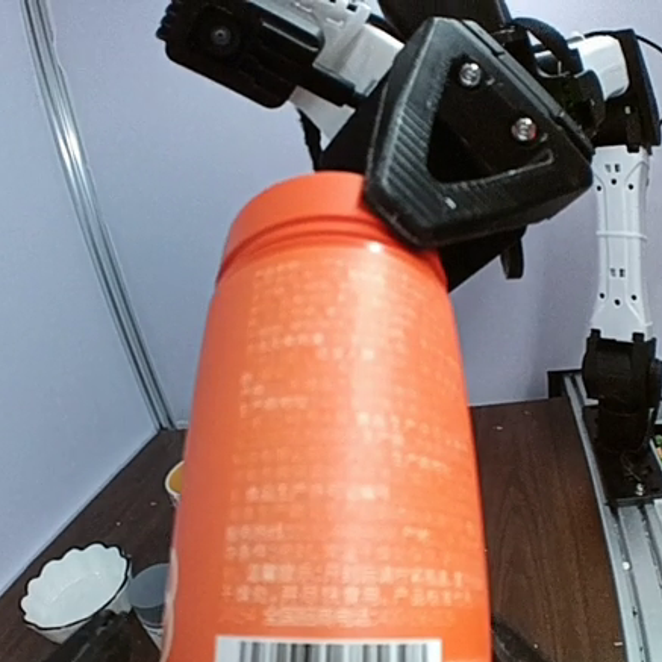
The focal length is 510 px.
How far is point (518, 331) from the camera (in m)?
0.712
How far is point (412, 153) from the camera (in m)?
0.097
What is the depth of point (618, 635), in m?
0.312
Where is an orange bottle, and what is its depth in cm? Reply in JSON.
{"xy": [327, 590], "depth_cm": 5.9}
